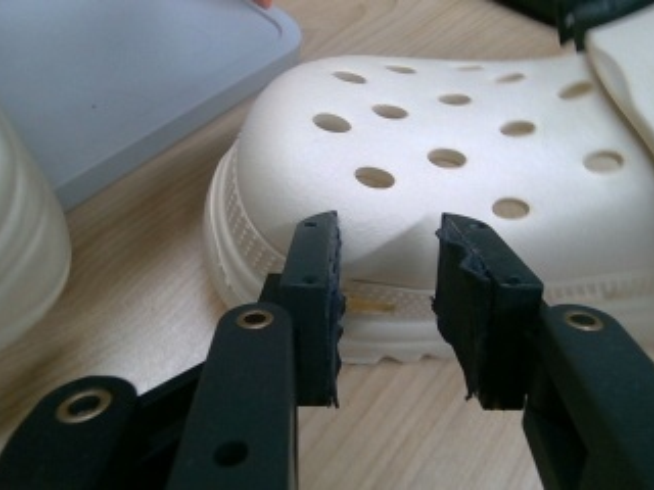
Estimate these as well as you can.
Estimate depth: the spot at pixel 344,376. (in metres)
That's 0.146 metres.

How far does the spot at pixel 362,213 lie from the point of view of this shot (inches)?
Looks like 4.0 inches.

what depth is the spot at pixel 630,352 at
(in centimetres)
Maybe 6.2 centimetres.

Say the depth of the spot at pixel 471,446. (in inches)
Its depth is about 5.7 inches.

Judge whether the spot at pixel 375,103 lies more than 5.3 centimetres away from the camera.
yes

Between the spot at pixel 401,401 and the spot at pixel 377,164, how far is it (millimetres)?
Roughly 83 millimetres in a straight line.

